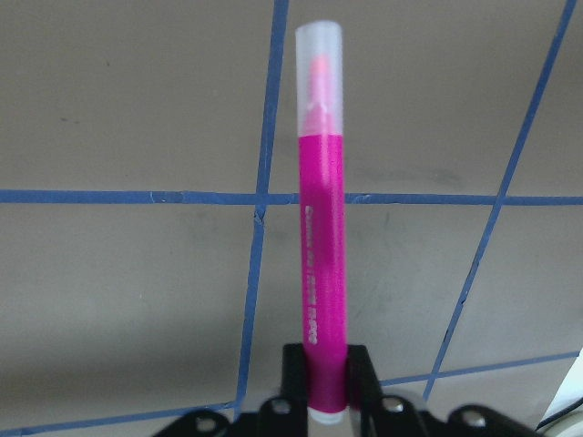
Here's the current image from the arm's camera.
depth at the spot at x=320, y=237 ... 13.7 centimetres.
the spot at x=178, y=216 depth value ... 33.4 centimetres.
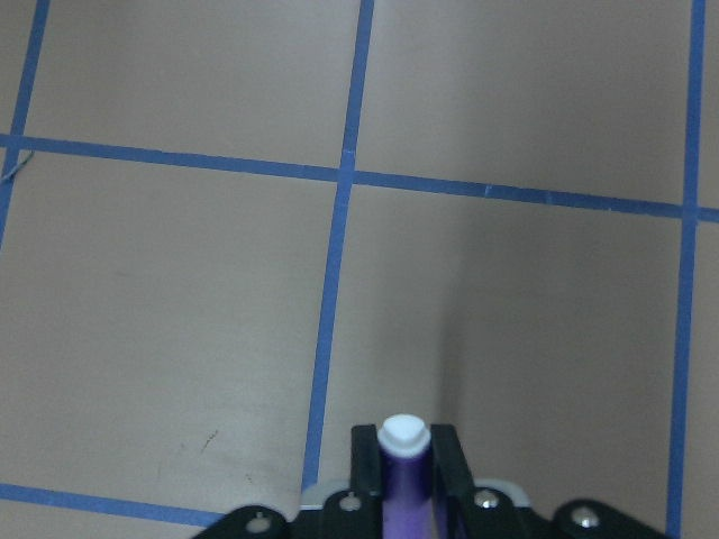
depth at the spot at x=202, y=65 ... 38.1 centimetres.
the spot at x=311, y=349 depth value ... 35.8 centimetres.
